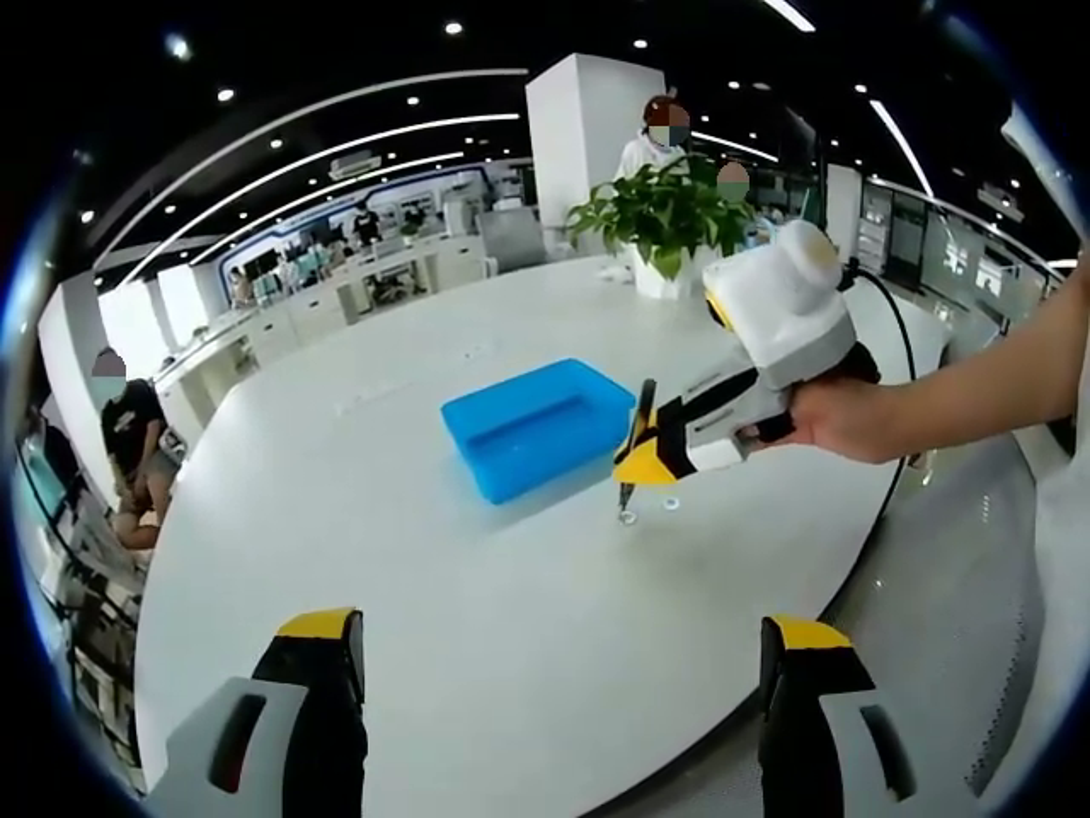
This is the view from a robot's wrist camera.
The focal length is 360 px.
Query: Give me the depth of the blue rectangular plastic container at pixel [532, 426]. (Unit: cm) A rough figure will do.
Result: The depth is 40 cm.
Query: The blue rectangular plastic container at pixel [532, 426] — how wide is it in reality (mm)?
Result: Around 179 mm, I'd say.
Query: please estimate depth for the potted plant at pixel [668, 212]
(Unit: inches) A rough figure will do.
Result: Close to 21 in.
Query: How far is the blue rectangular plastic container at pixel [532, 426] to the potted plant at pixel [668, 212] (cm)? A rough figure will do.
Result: roughly 47 cm
